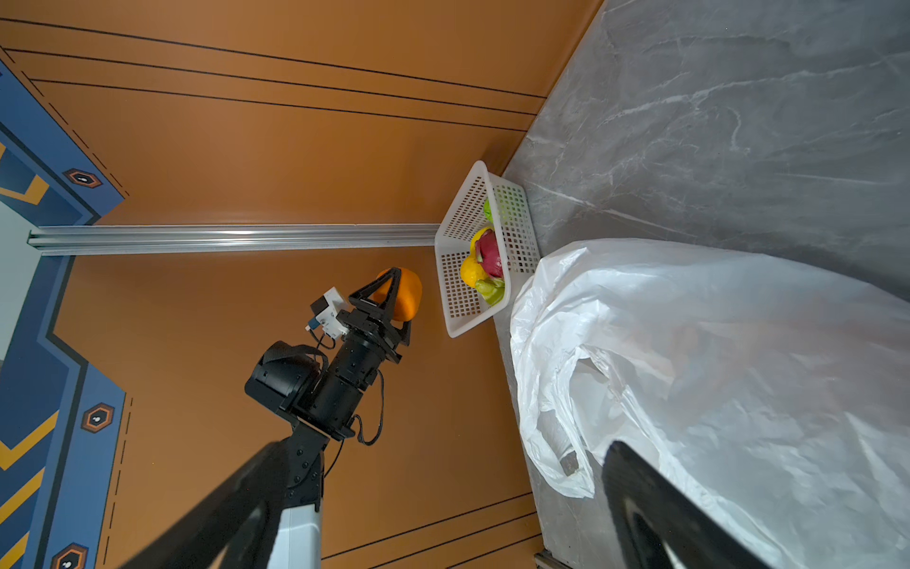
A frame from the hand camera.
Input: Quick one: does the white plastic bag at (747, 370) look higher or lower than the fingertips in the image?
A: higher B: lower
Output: A
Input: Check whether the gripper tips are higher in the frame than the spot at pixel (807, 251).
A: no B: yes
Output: A
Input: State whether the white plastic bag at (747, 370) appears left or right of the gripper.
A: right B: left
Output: A
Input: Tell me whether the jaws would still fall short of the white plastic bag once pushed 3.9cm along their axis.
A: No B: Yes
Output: B
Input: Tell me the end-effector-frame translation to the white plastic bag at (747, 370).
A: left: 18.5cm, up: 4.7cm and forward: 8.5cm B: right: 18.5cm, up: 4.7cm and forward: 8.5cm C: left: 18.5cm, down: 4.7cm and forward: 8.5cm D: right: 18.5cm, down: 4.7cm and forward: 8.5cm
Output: D
